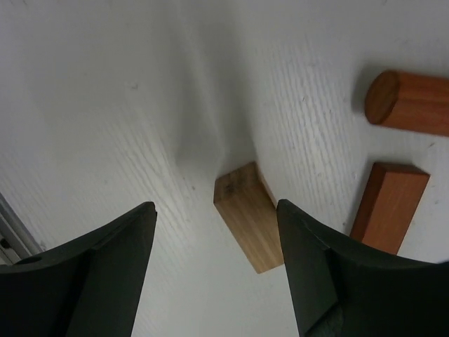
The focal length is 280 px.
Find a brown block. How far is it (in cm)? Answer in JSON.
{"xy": [395, 186], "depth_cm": 16.9}
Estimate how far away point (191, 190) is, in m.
0.186
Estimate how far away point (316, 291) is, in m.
0.086
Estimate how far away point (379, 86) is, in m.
0.148
